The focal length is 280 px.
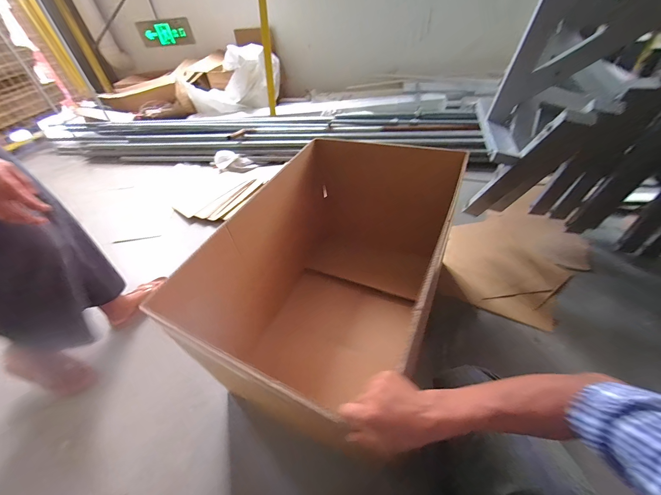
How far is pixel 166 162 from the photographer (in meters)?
2.01

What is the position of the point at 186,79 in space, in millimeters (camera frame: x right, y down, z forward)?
(-1143, -1327, 2215)

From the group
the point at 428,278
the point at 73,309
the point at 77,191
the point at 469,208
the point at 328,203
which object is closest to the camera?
the point at 428,278

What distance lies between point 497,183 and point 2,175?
44.46 inches

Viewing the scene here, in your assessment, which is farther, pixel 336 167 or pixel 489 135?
pixel 336 167

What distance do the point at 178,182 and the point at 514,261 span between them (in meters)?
1.85

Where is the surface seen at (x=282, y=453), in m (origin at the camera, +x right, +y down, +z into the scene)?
(-0.124, 0.530, 0.718)

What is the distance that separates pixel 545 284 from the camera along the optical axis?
1008 millimetres

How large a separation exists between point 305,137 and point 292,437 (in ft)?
5.58

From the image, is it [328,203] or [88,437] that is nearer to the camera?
[88,437]

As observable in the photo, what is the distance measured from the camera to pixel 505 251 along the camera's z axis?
1.14m

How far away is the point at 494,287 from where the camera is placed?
1.04 metres

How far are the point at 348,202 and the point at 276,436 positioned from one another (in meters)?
0.84

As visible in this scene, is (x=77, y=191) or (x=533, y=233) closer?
(x=533, y=233)

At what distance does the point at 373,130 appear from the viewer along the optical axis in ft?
6.46

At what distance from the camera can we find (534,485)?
407mm

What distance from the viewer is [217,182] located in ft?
5.50

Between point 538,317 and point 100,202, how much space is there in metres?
2.24

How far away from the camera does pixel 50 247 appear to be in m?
0.71

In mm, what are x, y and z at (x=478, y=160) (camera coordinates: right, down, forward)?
(860, -505, 1629)

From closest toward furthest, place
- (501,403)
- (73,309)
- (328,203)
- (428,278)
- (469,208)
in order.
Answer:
(501,403) < (428,278) < (73,309) < (469,208) < (328,203)

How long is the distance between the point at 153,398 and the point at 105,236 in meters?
0.98

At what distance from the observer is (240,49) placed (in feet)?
6.65
